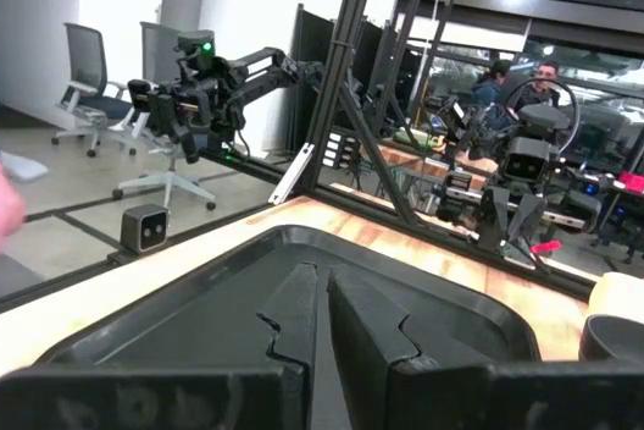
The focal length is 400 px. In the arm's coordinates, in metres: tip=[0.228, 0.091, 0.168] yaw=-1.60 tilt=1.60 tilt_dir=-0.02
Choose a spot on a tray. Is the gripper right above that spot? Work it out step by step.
Tray: pixel (198, 310)
Spot straight below the gripper: below the image
Error right in the image ≈ -0.074 m
Error up in the image ≈ 0.250 m
Image right, in the arm's axes = (cos(yaw), sin(yaw)) = (cos(-1.60), sin(-1.60)) = (-0.029, -1.000)
Image up, in the arm's axes = (-sin(yaw), cos(yaw)) = (1.000, -0.029)
Move = error right × image right + error up × image up = -0.074 × (-0.029, -1.000) + 0.250 × (1.000, -0.029) = (0.252, 0.067) m
Target = tip + move = (0.228, 0.091) + (0.252, 0.067) = (0.480, 0.158) m
Length of the move = √(0.252² + 0.067²) = 0.261 m
Lined up (within 0.02 m)? 0.261 ≥ 0.02, so no
